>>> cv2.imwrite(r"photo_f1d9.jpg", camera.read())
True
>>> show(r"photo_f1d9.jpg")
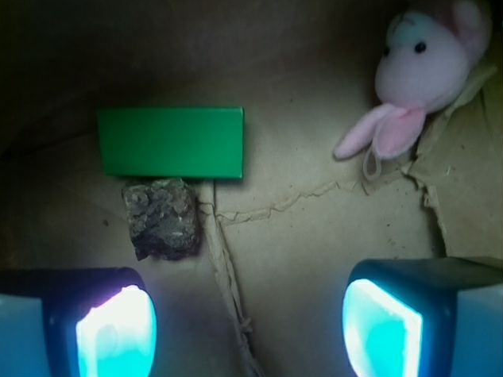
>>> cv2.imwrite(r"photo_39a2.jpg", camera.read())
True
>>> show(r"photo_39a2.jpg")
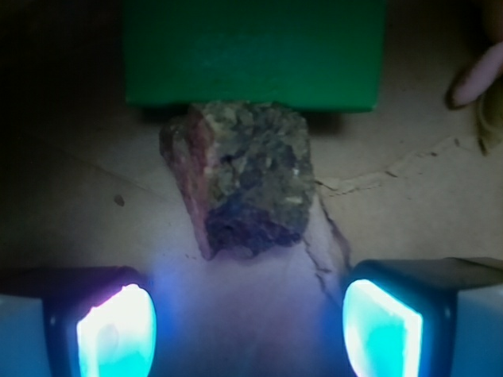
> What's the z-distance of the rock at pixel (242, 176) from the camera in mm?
Around 63 mm.
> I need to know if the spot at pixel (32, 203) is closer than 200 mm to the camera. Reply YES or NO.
YES.
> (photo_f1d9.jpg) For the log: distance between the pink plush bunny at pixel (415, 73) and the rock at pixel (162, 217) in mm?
Around 132 mm.
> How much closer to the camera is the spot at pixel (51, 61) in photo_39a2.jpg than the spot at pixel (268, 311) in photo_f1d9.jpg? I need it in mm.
42 mm.
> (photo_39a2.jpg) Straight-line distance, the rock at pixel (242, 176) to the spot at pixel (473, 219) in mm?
Around 89 mm.
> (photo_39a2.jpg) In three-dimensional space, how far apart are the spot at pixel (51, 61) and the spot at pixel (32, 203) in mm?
Around 57 mm.
